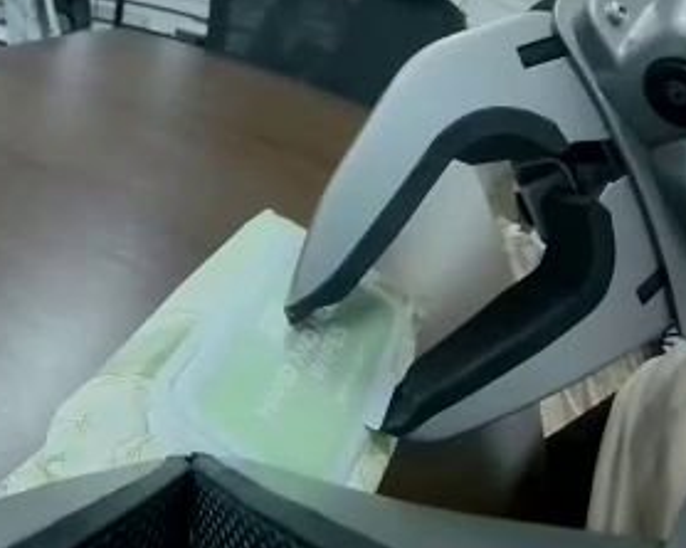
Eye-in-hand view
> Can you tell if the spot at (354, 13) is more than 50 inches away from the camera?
No.
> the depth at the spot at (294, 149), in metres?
The camera is 0.440 metres from the spot at (294, 149).
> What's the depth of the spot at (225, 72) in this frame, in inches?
I'd estimate 23.5 inches.
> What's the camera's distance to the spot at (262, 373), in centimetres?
It's about 12.4 centimetres away.
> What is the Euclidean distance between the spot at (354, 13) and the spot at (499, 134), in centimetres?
I'd say 75.0 centimetres.
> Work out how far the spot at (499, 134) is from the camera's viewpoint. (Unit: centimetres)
11.0 centimetres or so.
